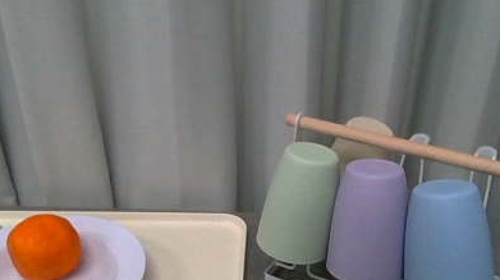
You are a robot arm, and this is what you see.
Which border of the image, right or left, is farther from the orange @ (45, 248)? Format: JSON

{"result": "right"}

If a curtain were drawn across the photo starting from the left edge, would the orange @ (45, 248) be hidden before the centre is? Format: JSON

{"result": "yes"}

